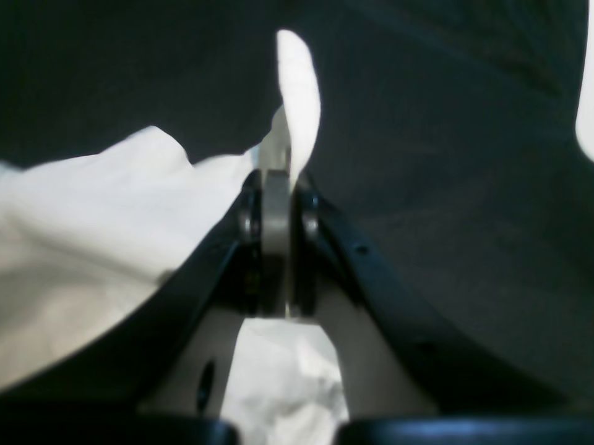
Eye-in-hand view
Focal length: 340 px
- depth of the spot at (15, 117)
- 0.199 m.
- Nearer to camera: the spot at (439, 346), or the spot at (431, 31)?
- The spot at (439, 346).
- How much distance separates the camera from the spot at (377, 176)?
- 0.250 m.
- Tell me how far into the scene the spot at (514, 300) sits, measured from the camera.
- 0.269 m.
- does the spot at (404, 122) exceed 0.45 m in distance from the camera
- No.
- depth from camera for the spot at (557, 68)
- 0.292 m.
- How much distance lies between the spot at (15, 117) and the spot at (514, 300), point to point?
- 0.370 m.
